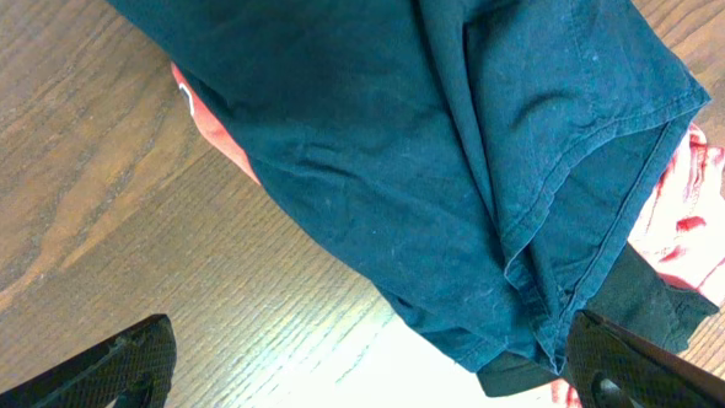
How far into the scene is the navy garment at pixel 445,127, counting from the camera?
about 9 in
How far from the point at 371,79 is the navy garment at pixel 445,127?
about 2 in
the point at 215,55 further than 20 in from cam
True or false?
false
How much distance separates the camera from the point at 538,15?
about 9 in
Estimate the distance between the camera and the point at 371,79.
about 9 in
